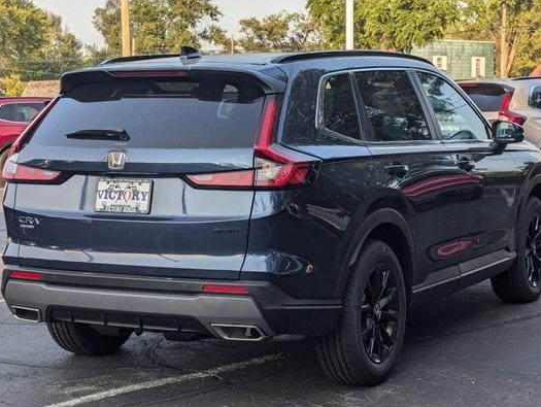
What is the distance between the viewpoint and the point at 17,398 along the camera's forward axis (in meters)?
4.90

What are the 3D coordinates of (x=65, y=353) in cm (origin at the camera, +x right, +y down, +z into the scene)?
(-129, 95, 579)

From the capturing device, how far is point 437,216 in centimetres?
564

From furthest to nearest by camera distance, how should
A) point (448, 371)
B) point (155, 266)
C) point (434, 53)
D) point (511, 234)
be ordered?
1. point (434, 53)
2. point (511, 234)
3. point (448, 371)
4. point (155, 266)

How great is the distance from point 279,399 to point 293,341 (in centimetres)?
118

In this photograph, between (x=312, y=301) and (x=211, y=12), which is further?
(x=211, y=12)

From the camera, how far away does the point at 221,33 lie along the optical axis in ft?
240

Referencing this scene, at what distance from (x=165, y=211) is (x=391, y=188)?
134 centimetres

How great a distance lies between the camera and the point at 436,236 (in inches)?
223

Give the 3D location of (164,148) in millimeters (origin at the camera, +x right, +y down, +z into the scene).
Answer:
(-523, -269, 4528)

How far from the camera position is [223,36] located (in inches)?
2869

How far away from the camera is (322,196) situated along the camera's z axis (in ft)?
14.9

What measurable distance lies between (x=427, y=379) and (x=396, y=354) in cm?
22

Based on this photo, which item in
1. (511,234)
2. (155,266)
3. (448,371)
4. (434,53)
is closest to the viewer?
(155,266)

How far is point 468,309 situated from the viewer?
274 inches

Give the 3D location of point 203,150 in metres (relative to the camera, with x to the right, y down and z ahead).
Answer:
(-0.32, -0.25, 4.45)

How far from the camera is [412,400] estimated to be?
4.78 m

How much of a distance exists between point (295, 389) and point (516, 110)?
9056 mm

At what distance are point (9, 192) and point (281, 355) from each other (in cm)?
191

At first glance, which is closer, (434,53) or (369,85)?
(369,85)

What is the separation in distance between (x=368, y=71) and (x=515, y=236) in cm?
208

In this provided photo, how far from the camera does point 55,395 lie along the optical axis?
4933 mm
